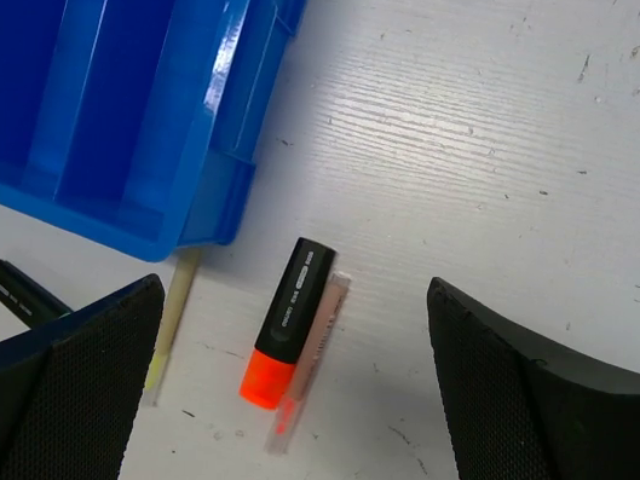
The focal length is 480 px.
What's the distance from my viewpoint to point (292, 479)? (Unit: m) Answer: 0.30 metres.
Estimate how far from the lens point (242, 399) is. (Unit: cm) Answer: 30 centimetres or so.
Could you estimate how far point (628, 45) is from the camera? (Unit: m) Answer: Roughly 0.25 metres.
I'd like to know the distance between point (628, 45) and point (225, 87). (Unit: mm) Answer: Straight line: 209 millimetres.
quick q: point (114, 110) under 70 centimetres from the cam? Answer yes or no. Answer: yes
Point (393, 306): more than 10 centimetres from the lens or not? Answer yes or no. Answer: yes
